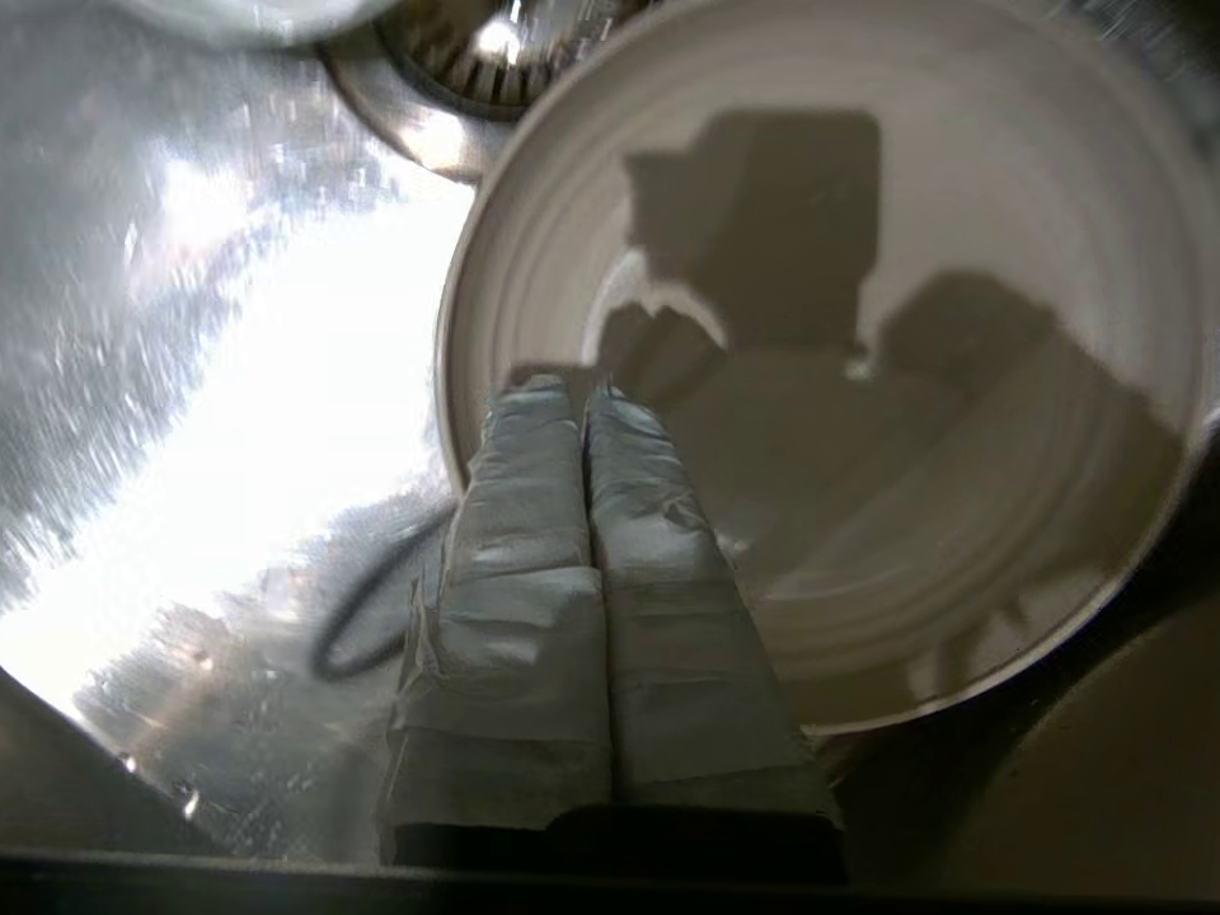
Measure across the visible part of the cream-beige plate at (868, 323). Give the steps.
Real size ≈ 17.7 cm
Edge pixels: (548, 96), (1158, 529)
Size in pixels = √((1158 − 548)² + (529 − 96)²) = 748 px
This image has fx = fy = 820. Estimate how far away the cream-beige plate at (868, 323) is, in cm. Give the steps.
Depth = focal length × real size / size in pixels = 820 × 17.7 / 748 = 19.4 cm
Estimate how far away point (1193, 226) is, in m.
0.18
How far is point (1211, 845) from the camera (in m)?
0.17
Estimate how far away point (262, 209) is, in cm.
22.9
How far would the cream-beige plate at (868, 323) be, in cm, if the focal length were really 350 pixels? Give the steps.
Depth = focal length × real size / size in pixels = 350 × 17.7 / 748 = 8.3 cm
